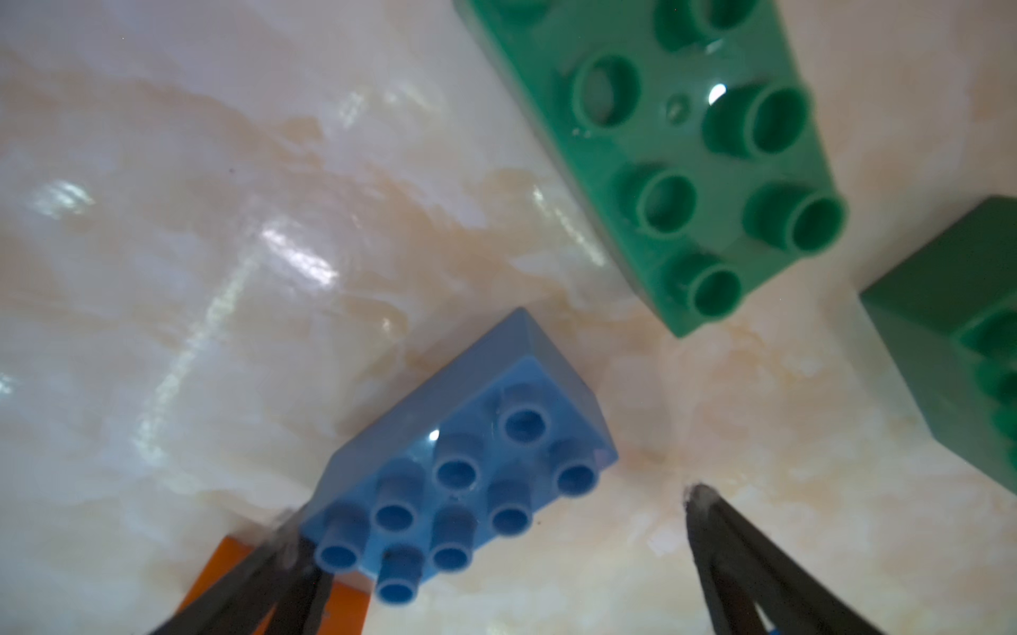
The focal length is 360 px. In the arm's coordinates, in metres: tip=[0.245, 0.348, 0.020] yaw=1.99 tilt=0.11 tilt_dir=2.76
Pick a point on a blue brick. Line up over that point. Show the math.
Blue brick: pixel (439, 501)
Spot straight below the gripper: (510, 485)
Error right in the picture ≈ -0.016 m
Error up in the picture ≈ 0.017 m (measured in the arm's xy plane; from this camera angle, the point appears below the landing spot)
Picture right, in the arm's axes = (cos(yaw), sin(yaw)) = (cos(1.99), sin(1.99)) = (-0.407, 0.913)
Picture up, in the arm's axes = (-sin(yaw), cos(yaw)) = (-0.913, -0.407)
Move = error right * picture right + error up * picture up = -0.016 * (-0.407, 0.913) + 0.017 * (-0.913, -0.407) = (-0.009, -0.022) m
Goal = tip + move = (0.245, 0.348) + (-0.009, -0.022) = (0.236, 0.326) m
Distance to move = sqrt((-0.009)^2 + (-0.022)^2) = 0.024 m
Already lined up (within 0.02 m)? 0.024 >= 0.02, so no
